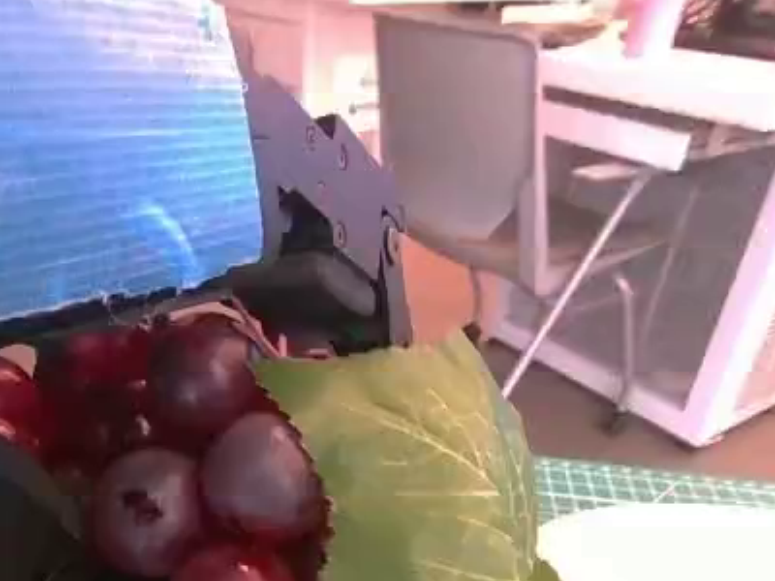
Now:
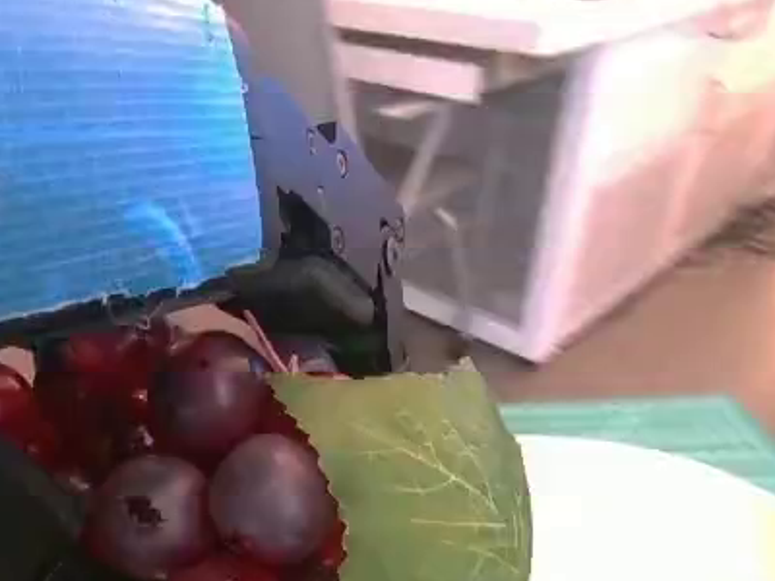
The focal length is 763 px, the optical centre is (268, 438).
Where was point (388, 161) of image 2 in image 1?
[572, 223]
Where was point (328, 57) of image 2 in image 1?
[535, 117]
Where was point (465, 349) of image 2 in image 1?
[617, 421]
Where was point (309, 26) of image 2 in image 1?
[520, 83]
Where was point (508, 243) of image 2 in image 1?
[685, 319]
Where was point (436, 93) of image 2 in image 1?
[639, 159]
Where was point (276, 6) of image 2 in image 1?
[486, 58]
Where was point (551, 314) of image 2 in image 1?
[720, 399]
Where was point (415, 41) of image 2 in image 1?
[622, 105]
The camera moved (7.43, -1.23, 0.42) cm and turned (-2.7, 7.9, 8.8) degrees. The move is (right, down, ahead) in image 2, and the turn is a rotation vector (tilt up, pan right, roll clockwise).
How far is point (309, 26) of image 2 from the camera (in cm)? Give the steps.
In image 1: (520, 83)
Lens distortion: small
With the camera's turn undone = (520, 83) rotated by (2.7, -7.9, -8.8) degrees = (354, 23)
Parallax in x = 354 - 309 = 45 px
Pixels from centre = 354 - 268 = 86 px
Depth = (focal length · move right - pixels from centre · move ahead) / parallax = (763 · 7.43 - 86 · 0.42) / 45 = (5669.09 - 36.12) / 45 = 5632.97 / 45 = 125.2 cm
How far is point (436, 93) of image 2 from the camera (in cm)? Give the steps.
In image 1: (639, 159)
Lens distortion: small
With the camera's turn undone = (639, 159) rotated by (2.7, -7.9, -8.8) degrees = (475, 89)
Parallax in x = 475 - 436 = 39 px
Pixels from centre = 475 - 268 = 207 px
Depth = (focal length · move right - pixels from centre · move ahead) / parallax = (763 · 7.43 - 207 · 0.42) / 39 = (5669.09 - 86.94) / 39 = 5582.15 / 39 = 143.1 cm
